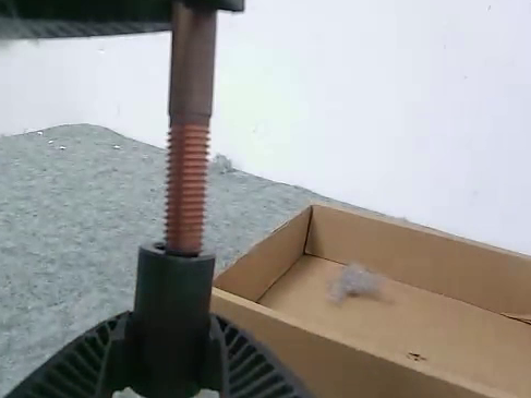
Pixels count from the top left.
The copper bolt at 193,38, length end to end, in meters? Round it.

approx. 0.05 m

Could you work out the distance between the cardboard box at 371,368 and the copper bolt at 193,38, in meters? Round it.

approx. 0.15 m

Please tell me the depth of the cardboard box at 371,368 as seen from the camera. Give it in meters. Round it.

approx. 0.19 m

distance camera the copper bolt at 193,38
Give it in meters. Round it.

approx. 0.10 m

